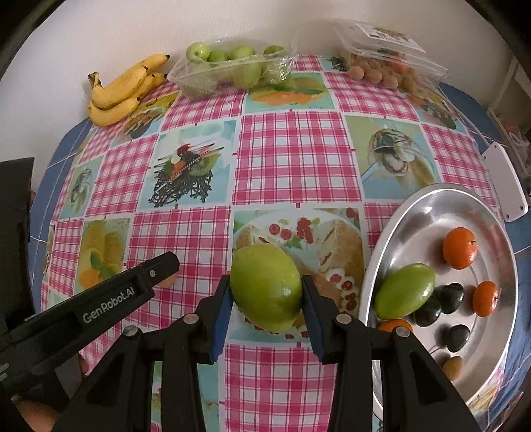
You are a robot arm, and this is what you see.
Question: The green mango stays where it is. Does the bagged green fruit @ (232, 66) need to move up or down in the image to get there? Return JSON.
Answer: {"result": "down"}

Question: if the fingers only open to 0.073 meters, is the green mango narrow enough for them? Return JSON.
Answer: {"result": true}

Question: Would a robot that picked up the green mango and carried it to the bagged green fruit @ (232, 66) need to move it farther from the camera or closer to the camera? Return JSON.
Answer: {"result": "farther"}

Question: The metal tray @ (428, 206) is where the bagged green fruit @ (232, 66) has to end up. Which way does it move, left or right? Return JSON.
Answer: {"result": "right"}

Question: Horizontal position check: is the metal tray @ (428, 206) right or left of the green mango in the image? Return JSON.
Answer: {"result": "right"}

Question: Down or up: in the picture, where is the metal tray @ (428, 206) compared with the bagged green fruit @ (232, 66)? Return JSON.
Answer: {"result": "down"}

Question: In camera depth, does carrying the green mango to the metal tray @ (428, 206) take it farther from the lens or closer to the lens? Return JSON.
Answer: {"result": "farther"}

